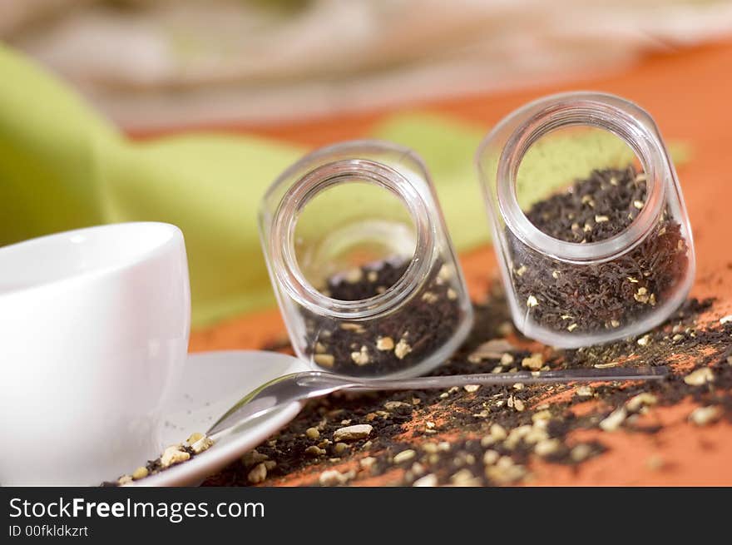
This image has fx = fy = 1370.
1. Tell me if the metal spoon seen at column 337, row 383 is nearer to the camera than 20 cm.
no
